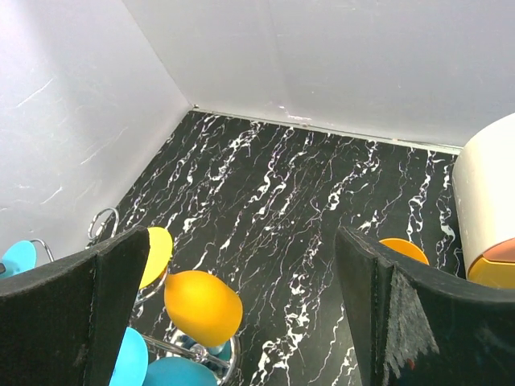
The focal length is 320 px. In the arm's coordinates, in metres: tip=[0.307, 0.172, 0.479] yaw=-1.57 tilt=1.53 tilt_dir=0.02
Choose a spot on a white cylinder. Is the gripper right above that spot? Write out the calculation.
White cylinder: pixel (487, 185)
Where the gripper would land: (346, 369)
Error right in the picture ≈ 0.219 m
Error up in the picture ≈ 0.158 m
Picture right, in the arm's axes = (cos(yaw), sin(yaw)) = (cos(-1.57), sin(-1.57)) = (0.001, -1.000)
Picture up, in the arm's axes = (-sin(yaw), cos(yaw)) = (1.000, 0.001)
Move = error right * picture right + error up * picture up = 0.219 * (0.001, -1.000) + 0.158 * (1.000, 0.001) = (0.158, -0.219) m
Goal = tip + move = (0.307, 0.172) + (0.158, -0.219) = (0.465, -0.047) m
Distance to move = sqrt(0.158^2 + (-0.219)^2) = 0.270 m
Lined up (within 0.02 m)? 0.270 >= 0.02, so no
